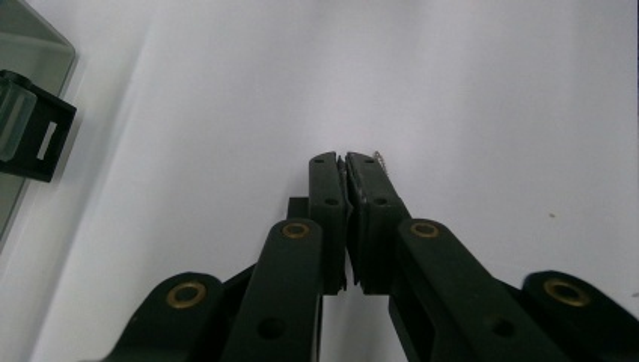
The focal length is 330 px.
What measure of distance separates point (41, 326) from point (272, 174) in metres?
0.087

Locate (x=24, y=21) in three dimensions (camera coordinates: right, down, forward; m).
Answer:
(-0.090, -0.048, 0.099)

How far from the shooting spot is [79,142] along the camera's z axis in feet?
0.377

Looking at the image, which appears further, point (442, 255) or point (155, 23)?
point (155, 23)

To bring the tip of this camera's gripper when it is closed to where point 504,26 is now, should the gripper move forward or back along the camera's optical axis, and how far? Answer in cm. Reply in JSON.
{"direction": "forward", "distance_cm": 1.8}

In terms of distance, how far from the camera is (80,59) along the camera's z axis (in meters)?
0.122

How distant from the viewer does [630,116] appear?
12.3cm

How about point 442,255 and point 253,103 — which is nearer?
point 442,255

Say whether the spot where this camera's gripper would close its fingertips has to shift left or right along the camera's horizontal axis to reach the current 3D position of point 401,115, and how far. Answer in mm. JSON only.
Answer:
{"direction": "right", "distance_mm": 20}

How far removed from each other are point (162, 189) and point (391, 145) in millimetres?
82

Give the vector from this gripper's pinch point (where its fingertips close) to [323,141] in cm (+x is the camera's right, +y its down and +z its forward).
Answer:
(-0.8, -1.6, 0.6)

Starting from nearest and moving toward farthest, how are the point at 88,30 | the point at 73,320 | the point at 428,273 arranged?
the point at 428,273
the point at 73,320
the point at 88,30

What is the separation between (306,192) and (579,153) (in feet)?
0.331

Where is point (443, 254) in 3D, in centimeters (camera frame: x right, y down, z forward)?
(2.4, 1.4, 6.2)

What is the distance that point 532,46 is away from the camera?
0.128m

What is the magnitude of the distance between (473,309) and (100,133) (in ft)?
0.417

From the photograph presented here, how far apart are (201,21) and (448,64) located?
0.097 meters

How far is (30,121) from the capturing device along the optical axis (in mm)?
98

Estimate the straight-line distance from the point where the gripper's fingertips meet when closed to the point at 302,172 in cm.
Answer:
1.7

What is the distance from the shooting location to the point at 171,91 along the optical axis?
120 mm

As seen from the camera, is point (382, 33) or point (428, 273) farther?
point (382, 33)

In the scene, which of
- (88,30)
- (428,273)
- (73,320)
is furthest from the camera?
(88,30)

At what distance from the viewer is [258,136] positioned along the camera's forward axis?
0.117 metres

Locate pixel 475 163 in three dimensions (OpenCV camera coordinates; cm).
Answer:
(5.6, -0.6, 11.7)

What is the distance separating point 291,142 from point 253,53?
0.127 ft

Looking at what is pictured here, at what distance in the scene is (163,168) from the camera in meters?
0.114

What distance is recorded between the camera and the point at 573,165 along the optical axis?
0.387 ft
